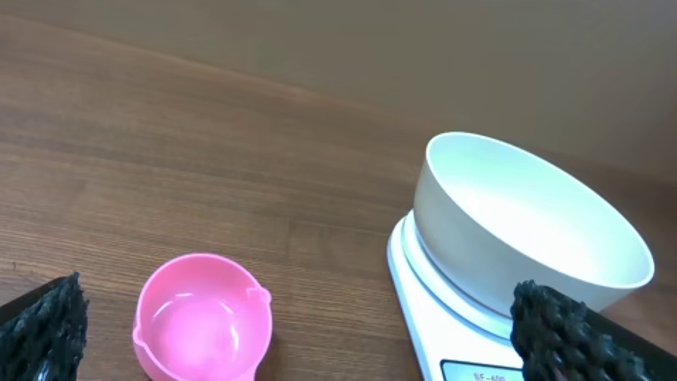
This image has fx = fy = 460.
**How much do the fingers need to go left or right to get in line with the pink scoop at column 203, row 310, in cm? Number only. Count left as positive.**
+6.2

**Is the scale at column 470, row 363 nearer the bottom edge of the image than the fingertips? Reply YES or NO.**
YES

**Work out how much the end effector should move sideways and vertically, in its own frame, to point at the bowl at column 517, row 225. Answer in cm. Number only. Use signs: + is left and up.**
[-18.1, -16.7]

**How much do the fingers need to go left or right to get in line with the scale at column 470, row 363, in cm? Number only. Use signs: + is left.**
-10.2

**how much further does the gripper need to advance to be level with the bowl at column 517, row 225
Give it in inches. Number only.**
10.0

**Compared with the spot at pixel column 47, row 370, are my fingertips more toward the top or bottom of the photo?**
top

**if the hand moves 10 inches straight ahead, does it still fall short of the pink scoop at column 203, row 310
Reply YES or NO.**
NO

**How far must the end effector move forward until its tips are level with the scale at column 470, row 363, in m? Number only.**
0.126

